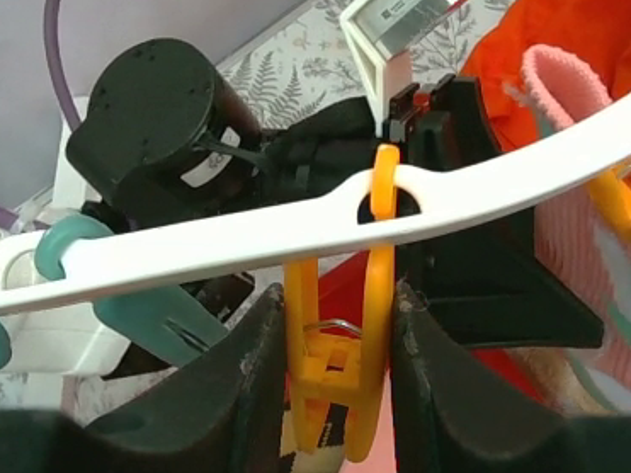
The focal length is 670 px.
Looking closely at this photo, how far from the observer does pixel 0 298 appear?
0.126 metres

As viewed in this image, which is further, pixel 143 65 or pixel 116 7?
pixel 116 7

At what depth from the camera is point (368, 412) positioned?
142 millimetres

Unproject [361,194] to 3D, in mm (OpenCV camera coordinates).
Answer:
(9, -8, 124)

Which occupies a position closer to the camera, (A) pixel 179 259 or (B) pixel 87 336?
(A) pixel 179 259

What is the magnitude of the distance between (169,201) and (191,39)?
41.0 centimetres

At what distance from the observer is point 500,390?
0.087 meters

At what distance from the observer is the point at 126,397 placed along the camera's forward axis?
19.80 inches

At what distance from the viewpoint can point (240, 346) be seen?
0.351ft

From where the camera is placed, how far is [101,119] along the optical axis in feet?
0.864

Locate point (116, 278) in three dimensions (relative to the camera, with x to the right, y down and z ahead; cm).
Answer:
(-3.6, 0.8, 12.5)

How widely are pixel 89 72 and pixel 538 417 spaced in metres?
0.589

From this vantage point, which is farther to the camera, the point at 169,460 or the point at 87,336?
the point at 87,336

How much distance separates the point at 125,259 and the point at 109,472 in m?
0.086

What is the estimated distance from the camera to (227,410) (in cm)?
8.1

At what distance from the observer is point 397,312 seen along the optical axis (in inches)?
4.99

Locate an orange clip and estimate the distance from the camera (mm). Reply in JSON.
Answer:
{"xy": [349, 385], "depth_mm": 138}

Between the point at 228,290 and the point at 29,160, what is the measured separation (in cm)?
37.4
